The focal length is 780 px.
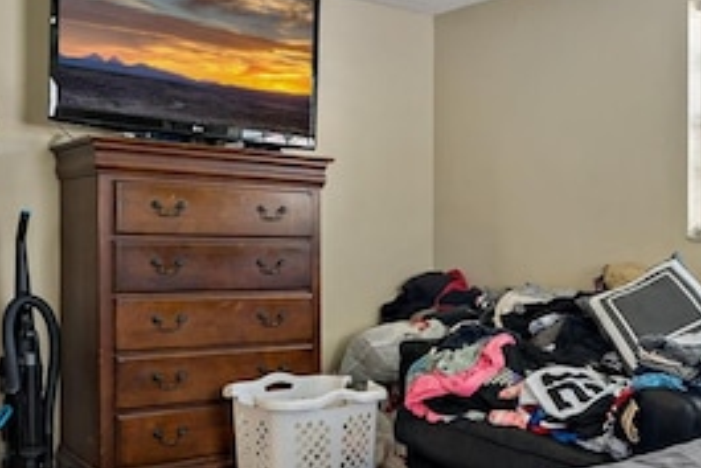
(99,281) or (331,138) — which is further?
(331,138)

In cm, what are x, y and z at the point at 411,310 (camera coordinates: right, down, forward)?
(33, 42, 433)

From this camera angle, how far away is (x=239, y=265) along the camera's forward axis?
3.26m

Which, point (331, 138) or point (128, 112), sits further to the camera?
point (331, 138)

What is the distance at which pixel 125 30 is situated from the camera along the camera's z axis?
3221 mm

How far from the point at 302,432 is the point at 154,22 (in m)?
1.81

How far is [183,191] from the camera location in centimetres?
311

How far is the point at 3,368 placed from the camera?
2949mm

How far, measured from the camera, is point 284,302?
3.38m

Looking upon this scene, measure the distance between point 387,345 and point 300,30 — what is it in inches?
62.6

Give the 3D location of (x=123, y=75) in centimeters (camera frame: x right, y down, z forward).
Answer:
(-96, -66, 323)

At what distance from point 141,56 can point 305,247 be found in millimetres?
1075

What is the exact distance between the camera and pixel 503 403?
8.92 feet

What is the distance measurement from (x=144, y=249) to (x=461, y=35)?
7.96ft

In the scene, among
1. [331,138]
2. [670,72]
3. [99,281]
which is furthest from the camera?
[331,138]

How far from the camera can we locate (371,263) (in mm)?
4444

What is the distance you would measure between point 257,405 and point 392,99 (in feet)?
7.27

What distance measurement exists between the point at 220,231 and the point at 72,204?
2.04ft

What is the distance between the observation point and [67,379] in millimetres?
3239

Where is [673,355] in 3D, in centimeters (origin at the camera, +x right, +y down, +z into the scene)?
(108, 41, 266)

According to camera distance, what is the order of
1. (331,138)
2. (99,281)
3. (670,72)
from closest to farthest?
(99,281) < (670,72) < (331,138)

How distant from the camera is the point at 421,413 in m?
2.90

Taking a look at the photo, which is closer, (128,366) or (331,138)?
(128,366)
